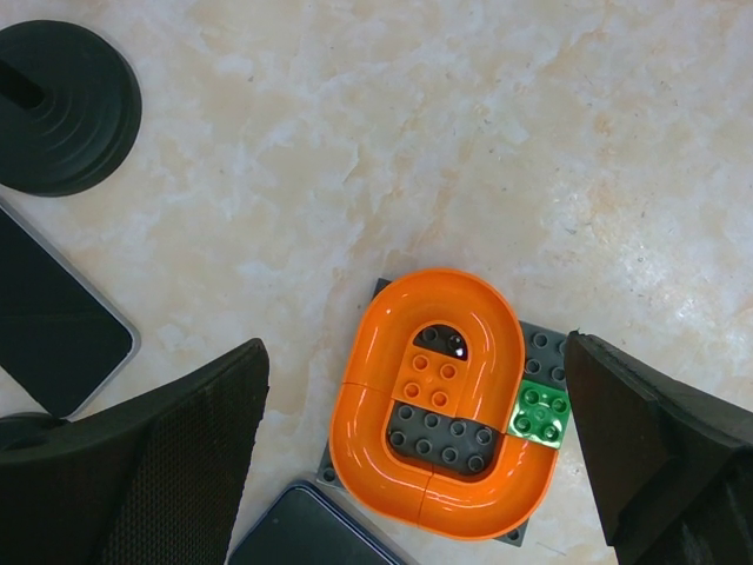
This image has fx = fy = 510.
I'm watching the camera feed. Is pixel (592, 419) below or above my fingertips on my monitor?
Below
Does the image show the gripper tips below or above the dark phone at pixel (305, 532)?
Above
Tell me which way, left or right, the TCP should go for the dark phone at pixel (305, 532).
Left
